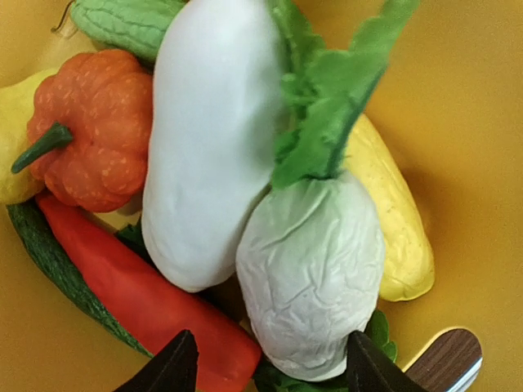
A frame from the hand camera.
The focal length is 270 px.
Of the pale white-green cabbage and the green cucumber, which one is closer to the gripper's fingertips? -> pale white-green cabbage
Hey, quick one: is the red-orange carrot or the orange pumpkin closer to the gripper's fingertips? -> red-orange carrot
